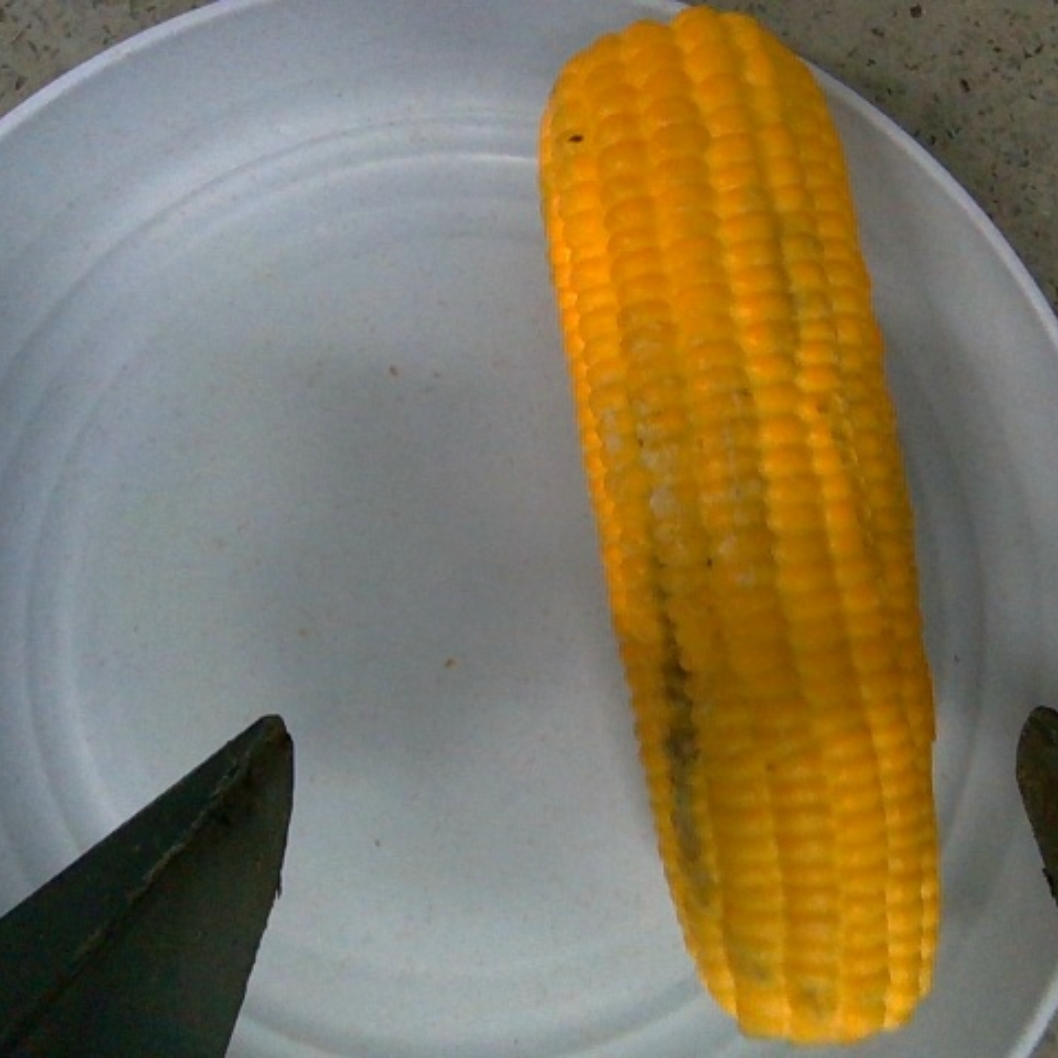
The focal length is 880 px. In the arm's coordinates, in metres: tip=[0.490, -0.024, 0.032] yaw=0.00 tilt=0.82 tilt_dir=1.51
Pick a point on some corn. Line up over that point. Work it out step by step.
Corn: pixel (724, 347)
Going straight down, the gripper lands at: (600, 762)
Offset right in the image ≈ 0.012 m
Offset up in the image ≈ 0.053 m
Image right, in the arm's axes = (cos(yaw), sin(yaw)) = (cos(0.00), sin(0.00)) = (1.000, 0.000)
Image up, in the arm's axes = (-sin(yaw), cos(yaw)) = (0.000, 1.000)
Move = offset right * image right + offset up * image up = 0.012 * (1.000, 0.000) + 0.053 * (0.000, 1.000) = (0.012, 0.053) m
Target = tip + move = (0.490, -0.024) + (0.012, 0.053) = (0.502, 0.029) m
Distance to move = sqrt(0.012^2 + 0.053^2) = 0.054 m
Lined up before moving (within 0.02 m)? 0.054 >= 0.02, so no
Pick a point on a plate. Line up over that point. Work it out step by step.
Plate: pixel (223, 435)
Going straight down, the gripper lands at: (600, 762)
Offset right in the image ≈ -0.071 m
Offset up in the image ≈ 0.058 m
Image right, in the arm's axes = (cos(yaw), sin(yaw)) = (cos(0.00), sin(0.00)) = (1.000, 0.000)
Image up, in the arm's axes = (-sin(yaw), cos(yaw)) = (0.000, 1.000)
Move = offset right * image right + offset up * image up = -0.071 * (1.000, 0.000) + 0.058 * (0.000, 1.000) = (-0.071, 0.058) m
Target = tip + move = (0.490, -0.024) + (-0.071, 0.058) = (0.419, 0.034) m
Distance to move = sqrt((-0.071)^2 + 0.058^2) = 0.092 m
Lined up before moving (within 0.02 m)? 0.092 >= 0.02, so no
